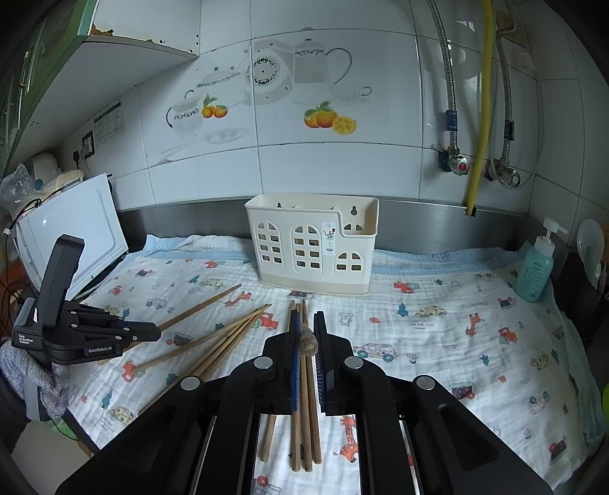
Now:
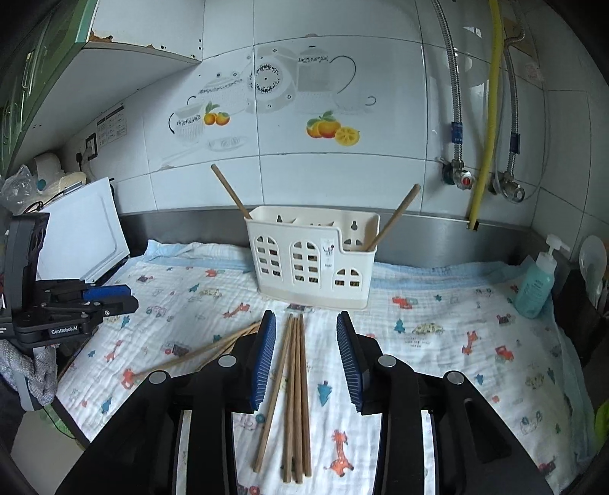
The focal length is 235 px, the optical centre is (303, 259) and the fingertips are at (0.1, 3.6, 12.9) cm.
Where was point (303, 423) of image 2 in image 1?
[310, 409]
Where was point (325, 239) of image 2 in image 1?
[326, 222]
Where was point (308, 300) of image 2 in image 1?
[309, 287]
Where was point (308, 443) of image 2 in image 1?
[316, 430]
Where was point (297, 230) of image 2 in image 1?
[298, 214]
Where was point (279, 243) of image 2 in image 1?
[280, 229]
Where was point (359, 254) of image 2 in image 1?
[360, 237]
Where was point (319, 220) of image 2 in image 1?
[319, 206]
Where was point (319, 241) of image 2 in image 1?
[320, 224]
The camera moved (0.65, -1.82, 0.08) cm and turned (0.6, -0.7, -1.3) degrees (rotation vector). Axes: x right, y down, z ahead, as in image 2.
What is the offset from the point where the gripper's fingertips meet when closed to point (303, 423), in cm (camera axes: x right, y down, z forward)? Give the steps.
Same point in image 1: (310, 409)
Lens distortion: too large to triangulate
Depth ~ 20.6 cm
Right of the camera ~ -0.1 cm
Down from the camera ~ 17.6 cm
Offset = (right, down, depth) - fingertips = (-0.1, 17.6, 20.6) - (0.1, 3.6, 12.9) = (-0.2, 14.0, 7.7) cm
Between the fingers? no
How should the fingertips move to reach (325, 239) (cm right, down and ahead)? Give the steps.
Same point in image 1: (326, 222)
Lens distortion: small
Corrected for the turn = (326, 222) rotated by (-0.6, 0.7, 1.3) degrees = (330, 225)
Disparity in y = 225 - 239 = -14 px
Pixels from centre = 225 - 259 = -34 px
Depth = (focal length * move down - pixels from centre * move ahead) / disparity = (235 * (-1.82) - (-34) * 0.08) / (-14) = (-427.7 - (-2.72)) / (-14) = -424.98 / (-14) = 30.4 cm
Right of the camera = (x - centre x) * depth / focal length = (325 - 303) * 30.4 / 235 = 2.8 cm
Down from the camera = (y - centre y) * depth / focal length = (239 - 259) * 30.4 / 235 = -2.6 cm
Offset = (right, down, depth) - fingertips = (2.8, -2.6, 30.4) - (0.1, 3.6, 12.9) = (2.7, -6.2, 17.5) cm
Between the fingers? no
